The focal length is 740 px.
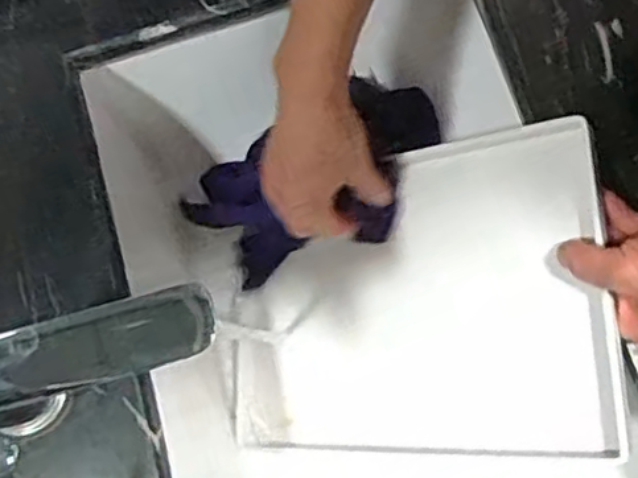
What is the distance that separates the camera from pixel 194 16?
1.804 feet

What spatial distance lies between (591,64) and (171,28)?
0.31 meters

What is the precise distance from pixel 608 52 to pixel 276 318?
330mm

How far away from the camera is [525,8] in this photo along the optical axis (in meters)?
0.52

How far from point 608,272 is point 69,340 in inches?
11.48

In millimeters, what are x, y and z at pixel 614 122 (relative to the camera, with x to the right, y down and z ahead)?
(207, -81, 493)

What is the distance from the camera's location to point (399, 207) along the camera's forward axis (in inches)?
21.84

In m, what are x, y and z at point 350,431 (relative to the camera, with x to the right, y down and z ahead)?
(0.026, 0.138, 0.568)

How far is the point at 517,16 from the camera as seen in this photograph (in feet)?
1.71

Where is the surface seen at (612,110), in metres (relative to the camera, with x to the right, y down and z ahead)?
(0.205, -0.090, 0.493)

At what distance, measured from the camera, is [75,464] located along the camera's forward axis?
50.8cm

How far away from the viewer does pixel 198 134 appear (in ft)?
2.08

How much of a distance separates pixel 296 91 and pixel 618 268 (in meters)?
0.22

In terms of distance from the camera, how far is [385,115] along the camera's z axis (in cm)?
60.3

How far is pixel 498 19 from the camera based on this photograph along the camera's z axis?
1.724ft

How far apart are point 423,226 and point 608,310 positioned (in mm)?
153

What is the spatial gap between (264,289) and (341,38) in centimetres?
24.9

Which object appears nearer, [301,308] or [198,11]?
[198,11]

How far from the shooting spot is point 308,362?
0.60 metres
